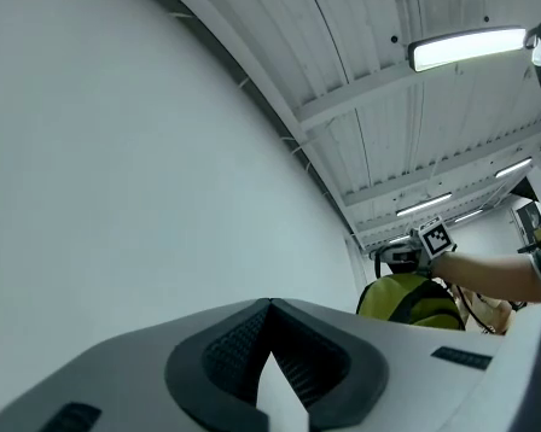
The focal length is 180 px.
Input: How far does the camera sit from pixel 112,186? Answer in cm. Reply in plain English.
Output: Seen from the camera, pixel 112,186 lies at a depth of 28.0 cm.
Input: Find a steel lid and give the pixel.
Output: I don't see a steel lid.
